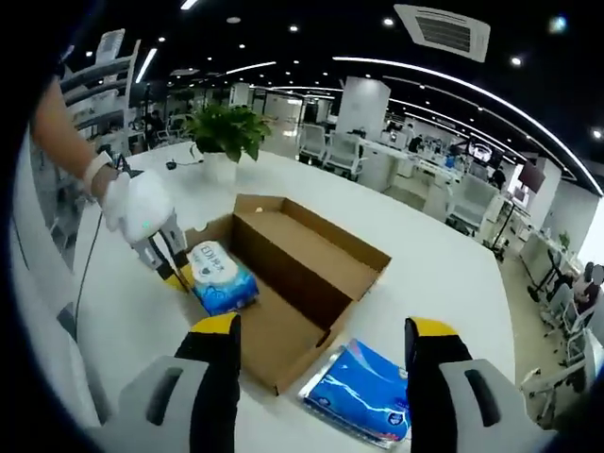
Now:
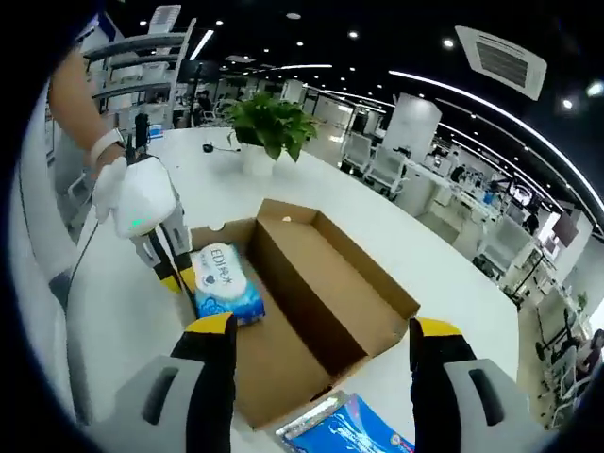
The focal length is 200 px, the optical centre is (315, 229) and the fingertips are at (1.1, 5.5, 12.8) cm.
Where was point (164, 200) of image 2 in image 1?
[164, 204]
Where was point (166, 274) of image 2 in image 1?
[168, 273]
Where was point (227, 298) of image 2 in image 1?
[224, 282]
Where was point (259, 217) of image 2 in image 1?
[235, 212]
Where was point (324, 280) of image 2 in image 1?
[304, 252]
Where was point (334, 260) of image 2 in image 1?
[308, 235]
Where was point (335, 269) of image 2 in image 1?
[311, 242]
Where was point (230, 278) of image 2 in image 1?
[223, 266]
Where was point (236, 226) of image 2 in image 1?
[217, 224]
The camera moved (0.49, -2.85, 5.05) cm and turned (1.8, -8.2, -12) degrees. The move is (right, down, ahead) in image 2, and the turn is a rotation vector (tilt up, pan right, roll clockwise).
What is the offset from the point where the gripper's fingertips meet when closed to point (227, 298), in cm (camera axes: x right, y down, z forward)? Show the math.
Match in image 1: (224, 282)
Lens distortion: too large to triangulate
Depth ~ 23.5 cm
Right of the camera ~ -11.8 cm
Down from the camera ~ 9.2 cm
From the fingertips = (right, down, depth) - fingertips = (-11.8, 9.2, 23.5) - (1.1, 5.5, 12.8) = (-12.9, 3.7, 10.7) cm
Between the fingers? no
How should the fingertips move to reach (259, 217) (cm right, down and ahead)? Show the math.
Match in image 1: (235, 212)
Lens distortion: too large to triangulate
Depth ~ 35.5 cm
Right of the camera ~ -10.4 cm
Down from the camera ~ -2.2 cm
From the fingertips = (right, down, depth) - fingertips = (-10.4, -2.2, 35.5) - (1.1, 5.5, 12.8) = (-11.5, -7.7, 22.7) cm
Between the fingers? no
